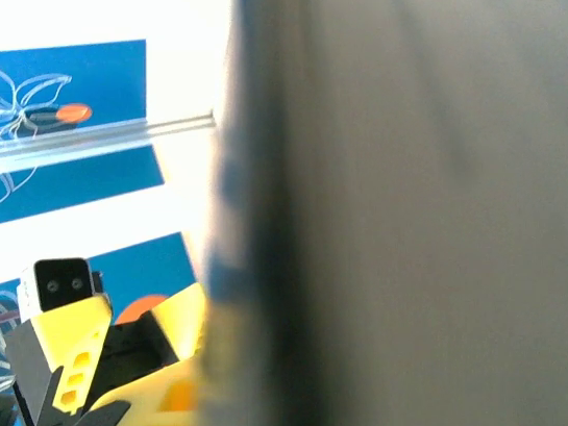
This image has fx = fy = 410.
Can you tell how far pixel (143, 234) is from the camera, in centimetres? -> roughly 82.8cm
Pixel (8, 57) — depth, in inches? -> roughly 23.3in
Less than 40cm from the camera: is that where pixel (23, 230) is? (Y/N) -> N
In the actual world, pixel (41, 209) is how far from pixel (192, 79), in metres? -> roughly 0.382m
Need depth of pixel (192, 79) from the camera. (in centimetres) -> roughly 78.8cm
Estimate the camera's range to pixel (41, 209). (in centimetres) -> roughly 78.8cm
